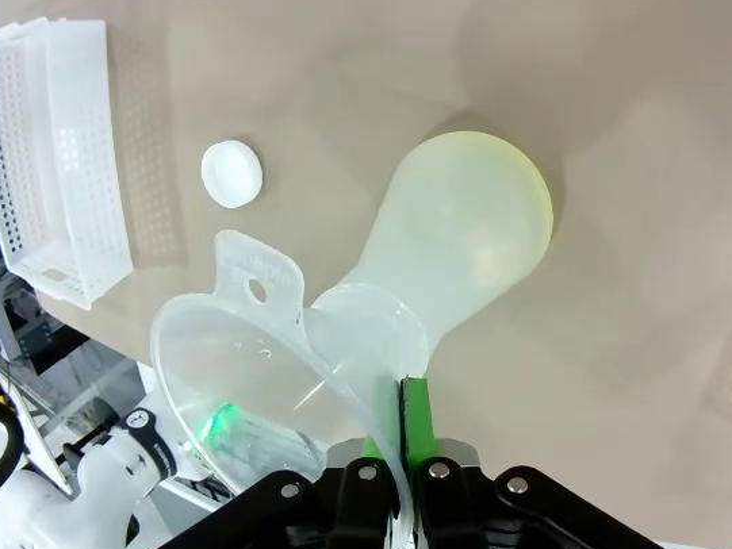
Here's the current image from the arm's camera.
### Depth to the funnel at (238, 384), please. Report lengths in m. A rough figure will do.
about 0.16 m

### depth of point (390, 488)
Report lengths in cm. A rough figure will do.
about 10 cm

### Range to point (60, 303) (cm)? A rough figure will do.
about 63 cm

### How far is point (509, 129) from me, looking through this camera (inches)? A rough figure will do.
about 11 in

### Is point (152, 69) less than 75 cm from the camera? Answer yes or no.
yes

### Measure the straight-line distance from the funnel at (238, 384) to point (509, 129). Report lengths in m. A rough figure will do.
about 0.21 m

